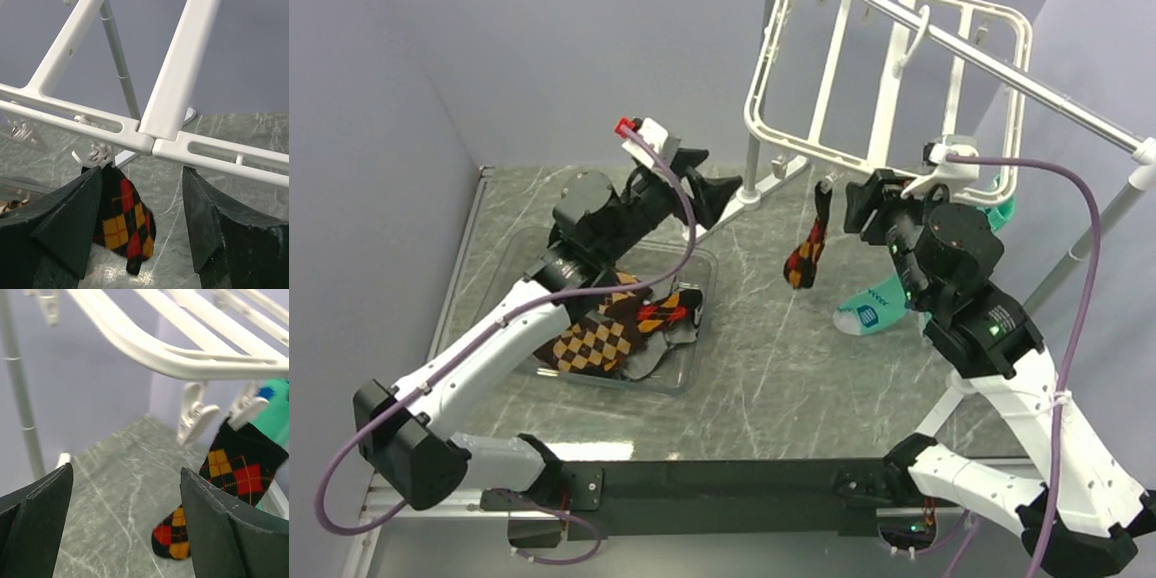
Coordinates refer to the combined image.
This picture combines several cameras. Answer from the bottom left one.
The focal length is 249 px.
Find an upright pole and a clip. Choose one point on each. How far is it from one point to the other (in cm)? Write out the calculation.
Upright pole: at (15, 378), depth ≈ 36.8 cm
Clip: at (196, 418), depth ≈ 18.9 cm
Offset across the image ≈ 23.9 cm
Depth offset = 36.8 − 18.9 = 17.9 cm
Straight-line distance = √(offset across the image² + depth offset²) = √(23.9² + 17.9²) = 29.9 cm
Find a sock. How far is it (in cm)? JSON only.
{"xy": [239, 473], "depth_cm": 25.5}
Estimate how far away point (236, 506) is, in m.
0.089
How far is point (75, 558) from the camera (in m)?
0.516
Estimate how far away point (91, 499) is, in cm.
63.4
